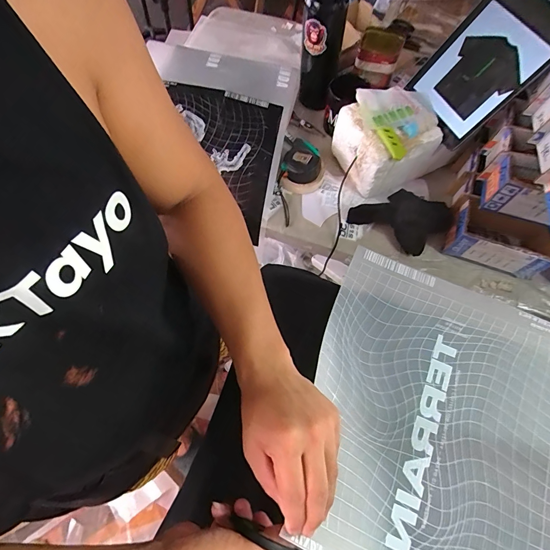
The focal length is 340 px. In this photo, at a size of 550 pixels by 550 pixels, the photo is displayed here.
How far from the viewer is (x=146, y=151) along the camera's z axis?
267 millimetres

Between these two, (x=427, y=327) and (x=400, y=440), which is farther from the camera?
(x=427, y=327)

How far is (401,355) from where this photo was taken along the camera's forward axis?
16.87 inches

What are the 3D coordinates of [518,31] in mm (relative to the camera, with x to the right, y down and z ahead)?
(387, -388, 546)

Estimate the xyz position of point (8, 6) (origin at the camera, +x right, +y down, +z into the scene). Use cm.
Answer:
(-12.1, -12.2, 15.6)

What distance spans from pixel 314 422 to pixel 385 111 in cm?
55.4

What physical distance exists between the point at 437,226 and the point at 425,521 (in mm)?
456

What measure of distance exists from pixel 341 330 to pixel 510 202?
362 mm

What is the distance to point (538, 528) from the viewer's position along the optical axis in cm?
35.9

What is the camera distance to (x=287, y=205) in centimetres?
66.5

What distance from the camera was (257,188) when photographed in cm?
66.4

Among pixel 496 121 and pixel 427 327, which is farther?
pixel 496 121

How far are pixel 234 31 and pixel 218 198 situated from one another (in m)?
0.744

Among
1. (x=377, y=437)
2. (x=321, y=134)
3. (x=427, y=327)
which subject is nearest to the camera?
(x=377, y=437)

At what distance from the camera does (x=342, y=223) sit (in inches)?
25.60

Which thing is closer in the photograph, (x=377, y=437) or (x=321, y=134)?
(x=377, y=437)

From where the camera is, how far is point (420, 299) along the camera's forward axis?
18.05 inches

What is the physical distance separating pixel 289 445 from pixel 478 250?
497 millimetres

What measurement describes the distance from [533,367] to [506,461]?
119 mm

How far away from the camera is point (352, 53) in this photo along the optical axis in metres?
0.747

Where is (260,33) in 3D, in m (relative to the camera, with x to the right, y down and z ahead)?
(-0.038, -0.614, 0.872)

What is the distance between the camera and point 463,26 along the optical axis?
22.81 inches

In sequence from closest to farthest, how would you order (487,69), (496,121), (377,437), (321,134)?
(377,437) < (487,69) < (496,121) < (321,134)
